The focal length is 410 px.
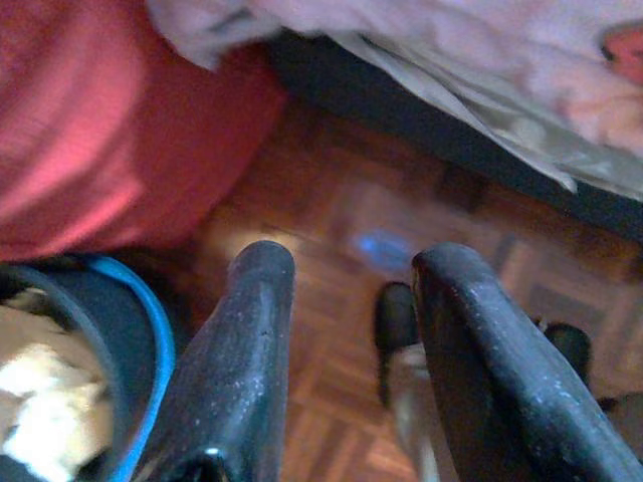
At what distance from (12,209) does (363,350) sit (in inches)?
19.87

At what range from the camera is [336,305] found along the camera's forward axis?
2.174 feet

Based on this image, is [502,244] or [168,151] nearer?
[168,151]

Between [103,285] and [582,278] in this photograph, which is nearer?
[103,285]

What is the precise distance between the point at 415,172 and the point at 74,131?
0.485 metres

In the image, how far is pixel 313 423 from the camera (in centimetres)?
65.6

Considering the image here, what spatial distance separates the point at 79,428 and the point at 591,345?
73.5 centimetres

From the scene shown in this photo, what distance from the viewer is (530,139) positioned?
1.270ft

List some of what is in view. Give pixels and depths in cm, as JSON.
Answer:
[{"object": "wooden floor", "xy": [332, 202], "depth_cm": 66.7}]

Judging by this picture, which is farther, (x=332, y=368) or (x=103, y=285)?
(x=332, y=368)

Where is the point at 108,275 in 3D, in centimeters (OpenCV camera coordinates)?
(-25.5, 4.6, 47.7)

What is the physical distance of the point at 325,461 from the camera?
652 mm

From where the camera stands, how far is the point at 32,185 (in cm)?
31.3

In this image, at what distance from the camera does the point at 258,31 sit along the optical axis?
0.355 m

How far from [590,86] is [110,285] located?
1.597ft

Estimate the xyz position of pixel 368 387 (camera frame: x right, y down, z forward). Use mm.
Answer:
(73, 244, 654)

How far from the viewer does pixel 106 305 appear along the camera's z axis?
0.427 meters

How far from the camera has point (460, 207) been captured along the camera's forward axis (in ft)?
2.147
